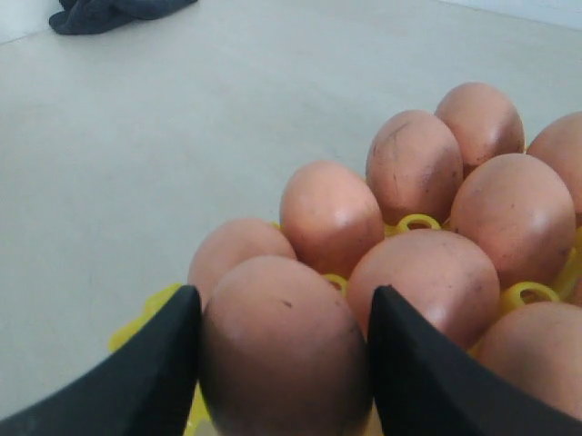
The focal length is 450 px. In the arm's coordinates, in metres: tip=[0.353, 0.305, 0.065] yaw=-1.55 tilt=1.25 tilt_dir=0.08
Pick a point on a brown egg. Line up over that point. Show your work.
Brown egg: pixel (283, 349)
Spot straight below the gripper: (287, 317)
Error right in the picture ≈ 0.002 m
Error up in the picture ≈ -0.021 m
Picture right, in the arm's axes = (cos(yaw), sin(yaw)) = (cos(-1.55), sin(-1.55)) = (0.021, -1.000)
Picture up, in the arm's axes = (-sin(yaw), cos(yaw)) = (1.000, 0.021)
Move = error right * picture right + error up * picture up = 0.002 * (0.021, -1.000) + (-0.021) * (1.000, 0.021) = (-0.021, -0.002) m
Target = tip + move = (0.353, 0.305) + (-0.021, -0.002) = (0.332, 0.303) m
Distance to move = sqrt((-0.021)^2 + (-0.002)^2) = 0.021 m
Already lined up (within 0.02 m)? 0.021 >= 0.02, so no
